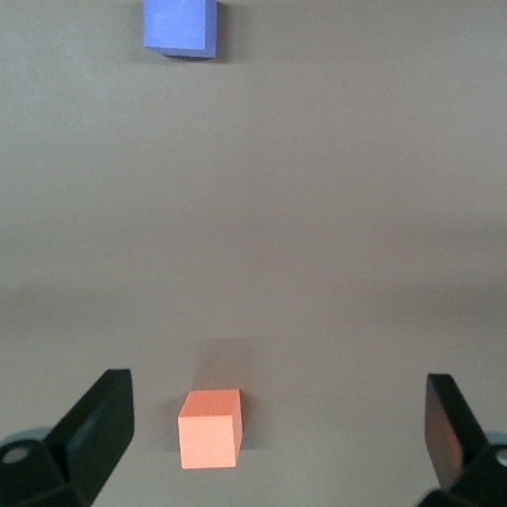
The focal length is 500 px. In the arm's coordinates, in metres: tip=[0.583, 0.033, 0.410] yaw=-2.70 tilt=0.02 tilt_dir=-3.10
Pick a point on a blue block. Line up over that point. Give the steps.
Blue block: at (179, 10)
Going straight down, the gripper lands at: (297, 208)
Offset right in the image ≈ -0.110 m
Offset up in the image ≈ 0.203 m
Image right, in the arm's axes = (cos(yaw), sin(yaw)) = (cos(-2.70), sin(-2.70)) = (-0.904, -0.427)
Image up, in the arm's axes = (-sin(yaw), cos(yaw)) = (0.427, -0.904)
Move = offset right × image right + offset up × image up = -0.110 × (-0.904, -0.427) + 0.203 × (0.427, -0.904) = (0.186, -0.137) m
Target = tip + move = (0.583, 0.033) + (0.186, -0.137) = (0.769, -0.104) m
Distance to move = √(0.186² + (-0.137)²) = 0.231 m
Already lined up (within 0.02 m)? 0.231 ≥ 0.02, so no
